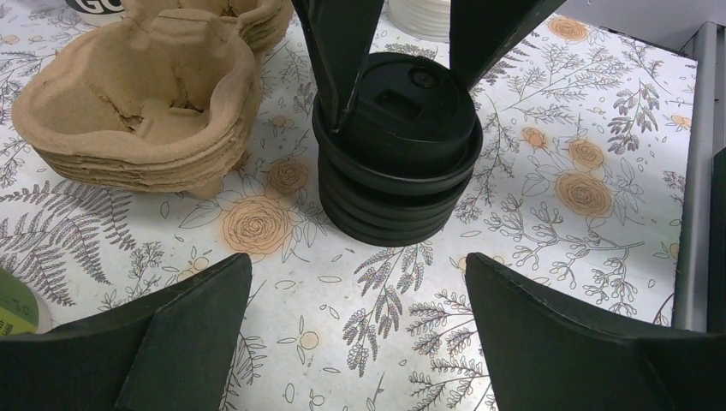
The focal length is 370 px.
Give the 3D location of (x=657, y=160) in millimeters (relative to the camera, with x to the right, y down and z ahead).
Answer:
(223, -37, 277)

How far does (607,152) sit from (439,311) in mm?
191

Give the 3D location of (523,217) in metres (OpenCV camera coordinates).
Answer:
(0.104, 0.006, 0.239)

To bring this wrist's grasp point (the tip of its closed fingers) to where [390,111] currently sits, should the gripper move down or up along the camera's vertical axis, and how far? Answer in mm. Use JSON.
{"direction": "up", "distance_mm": 63}

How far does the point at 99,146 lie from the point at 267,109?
0.435 ft

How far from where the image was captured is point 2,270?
160 mm

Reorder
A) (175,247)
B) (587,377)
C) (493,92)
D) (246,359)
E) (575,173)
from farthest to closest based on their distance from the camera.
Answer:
(493,92) > (575,173) > (175,247) > (246,359) > (587,377)

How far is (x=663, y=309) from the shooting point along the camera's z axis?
21.1 centimetres

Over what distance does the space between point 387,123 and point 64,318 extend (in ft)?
0.621

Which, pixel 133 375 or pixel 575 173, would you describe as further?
pixel 575 173

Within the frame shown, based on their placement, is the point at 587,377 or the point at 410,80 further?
the point at 410,80

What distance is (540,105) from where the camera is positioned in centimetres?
30.3

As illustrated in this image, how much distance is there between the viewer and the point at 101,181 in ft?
0.584

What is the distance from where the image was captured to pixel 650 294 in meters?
0.215

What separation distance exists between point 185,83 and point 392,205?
0.153 m

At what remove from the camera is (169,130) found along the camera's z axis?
22.7cm

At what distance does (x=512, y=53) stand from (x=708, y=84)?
18.0 centimetres

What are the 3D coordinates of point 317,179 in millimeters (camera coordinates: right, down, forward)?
(-32, -20, 245)

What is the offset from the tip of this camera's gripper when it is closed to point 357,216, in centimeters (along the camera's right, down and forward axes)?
(-0.2, -1.5, 5.3)

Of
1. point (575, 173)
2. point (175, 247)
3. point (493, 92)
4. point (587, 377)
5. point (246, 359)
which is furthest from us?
point (493, 92)

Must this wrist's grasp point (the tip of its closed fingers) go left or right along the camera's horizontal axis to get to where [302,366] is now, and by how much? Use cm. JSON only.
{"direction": "left", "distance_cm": 2.9}

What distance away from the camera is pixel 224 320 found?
11.9cm

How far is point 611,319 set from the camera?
0.257 feet

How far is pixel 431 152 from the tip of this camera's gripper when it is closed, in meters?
0.055

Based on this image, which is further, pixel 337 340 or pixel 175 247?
pixel 175 247

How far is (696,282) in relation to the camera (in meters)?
0.221

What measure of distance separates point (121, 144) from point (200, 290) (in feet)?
0.344
